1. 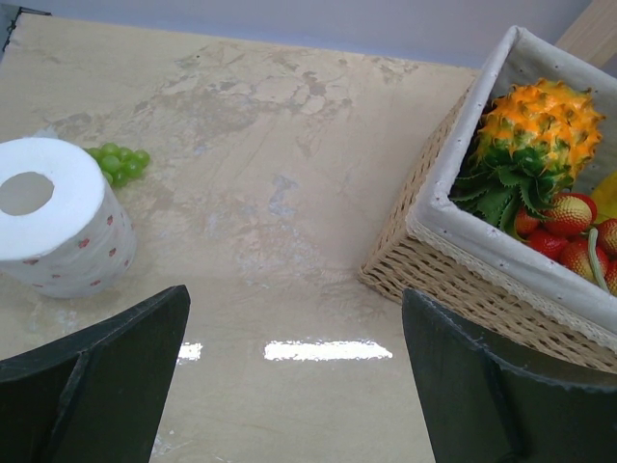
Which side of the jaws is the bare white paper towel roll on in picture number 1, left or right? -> Left
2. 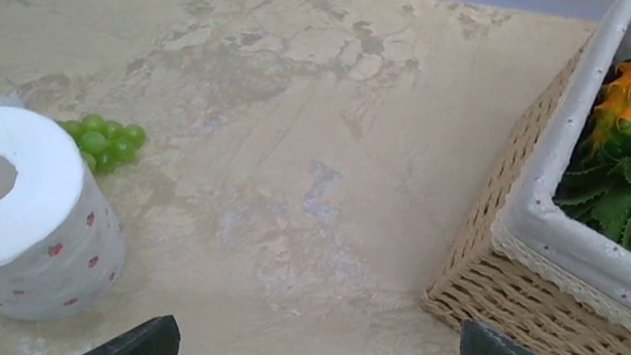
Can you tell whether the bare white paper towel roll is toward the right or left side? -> Left
